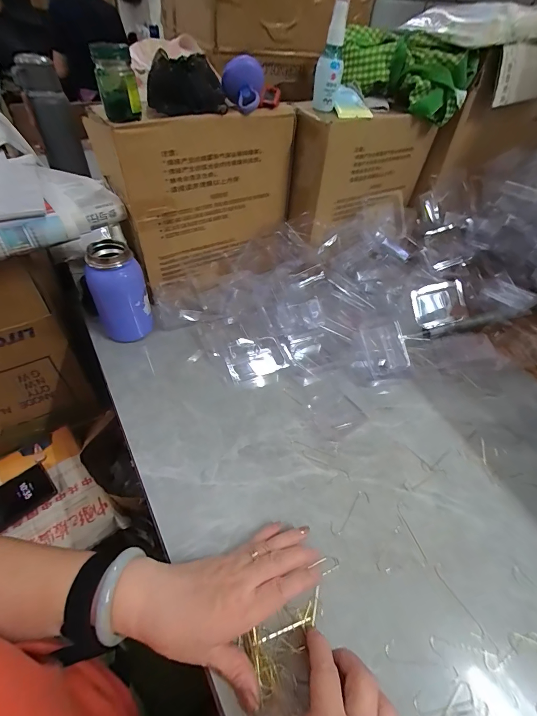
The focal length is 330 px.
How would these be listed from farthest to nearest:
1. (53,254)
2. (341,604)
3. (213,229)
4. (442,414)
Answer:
(53,254) → (213,229) → (442,414) → (341,604)

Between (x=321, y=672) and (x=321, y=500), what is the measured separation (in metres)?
0.15

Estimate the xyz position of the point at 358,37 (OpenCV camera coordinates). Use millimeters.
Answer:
(152, -538, 546)

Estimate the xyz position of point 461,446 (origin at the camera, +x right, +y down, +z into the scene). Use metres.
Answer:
(0.261, 0.120, 0.441)

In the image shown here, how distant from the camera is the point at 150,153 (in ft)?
1.39

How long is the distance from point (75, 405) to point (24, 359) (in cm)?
16.8

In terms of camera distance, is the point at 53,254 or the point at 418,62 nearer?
the point at 418,62

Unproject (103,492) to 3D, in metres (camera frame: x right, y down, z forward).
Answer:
(-0.316, 0.257, 0.623)

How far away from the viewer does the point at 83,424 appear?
2.580 feet

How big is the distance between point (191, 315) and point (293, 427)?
250 mm

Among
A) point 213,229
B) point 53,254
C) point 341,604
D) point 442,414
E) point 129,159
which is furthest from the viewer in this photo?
point 53,254

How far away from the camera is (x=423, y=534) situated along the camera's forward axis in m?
0.36

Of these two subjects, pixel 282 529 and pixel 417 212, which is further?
pixel 417 212

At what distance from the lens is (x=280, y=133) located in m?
0.51

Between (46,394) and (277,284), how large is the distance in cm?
52.7

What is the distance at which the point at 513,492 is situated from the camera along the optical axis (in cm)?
40.0

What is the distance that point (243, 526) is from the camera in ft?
1.16

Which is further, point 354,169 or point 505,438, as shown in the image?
point 354,169

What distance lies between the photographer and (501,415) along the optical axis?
48.4 cm

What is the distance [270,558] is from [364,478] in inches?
6.24

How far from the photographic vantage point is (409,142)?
596 millimetres

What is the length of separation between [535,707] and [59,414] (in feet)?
2.77

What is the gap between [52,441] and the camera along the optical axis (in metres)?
0.69
